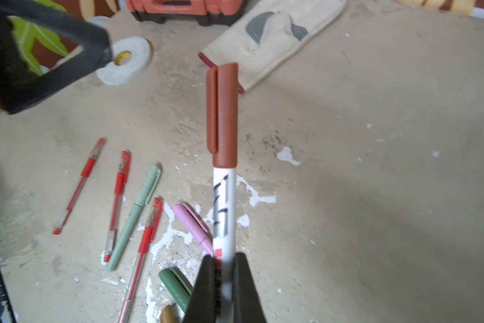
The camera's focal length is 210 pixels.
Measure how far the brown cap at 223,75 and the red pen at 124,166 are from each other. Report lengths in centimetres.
28.7 centimeters
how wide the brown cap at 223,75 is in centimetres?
1.3 centimeters
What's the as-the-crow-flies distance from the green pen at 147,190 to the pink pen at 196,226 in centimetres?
8.9 centimeters
